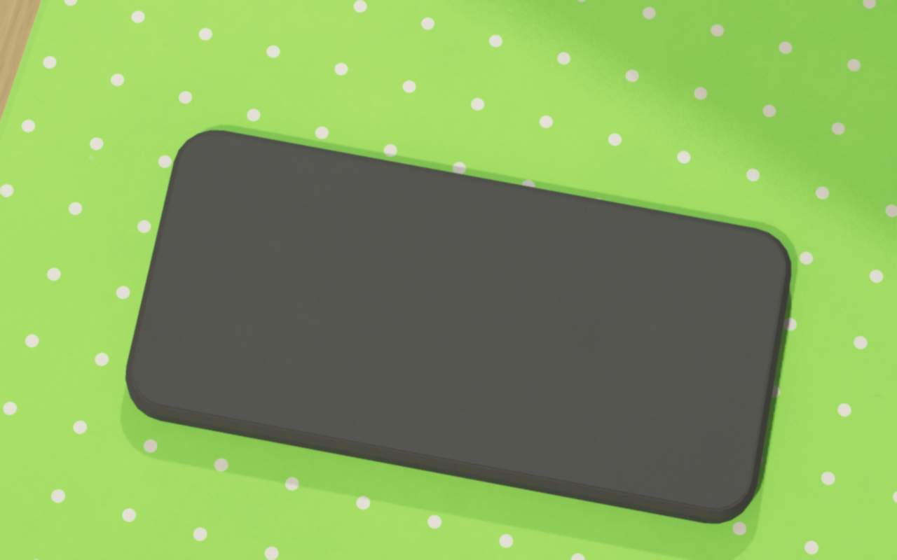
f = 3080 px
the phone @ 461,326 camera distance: 69.4cm
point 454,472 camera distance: 68.7cm
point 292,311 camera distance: 69.5cm
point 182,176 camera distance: 70.5cm
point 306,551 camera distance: 68.6cm
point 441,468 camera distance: 68.6cm
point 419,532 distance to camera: 68.8cm
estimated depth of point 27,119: 71.7cm
